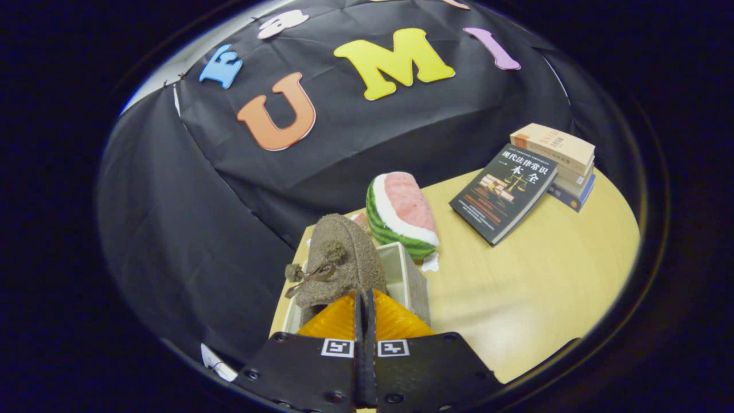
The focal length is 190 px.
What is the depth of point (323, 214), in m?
0.79
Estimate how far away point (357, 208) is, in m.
0.77
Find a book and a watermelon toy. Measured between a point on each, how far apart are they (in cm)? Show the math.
Book: pixel (495, 201), depth ≈ 35.6 cm
Watermelon toy: pixel (398, 210), depth ≈ 38.3 cm
Gap in the image plane ≈ 22.9 cm
Depth gap = 38.3 − 35.6 = 2.7 cm
Total distance = √(gap in the image plane² + depth gap²) = √(22.9² + 2.7²) = 23.1 cm
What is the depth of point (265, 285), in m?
0.71
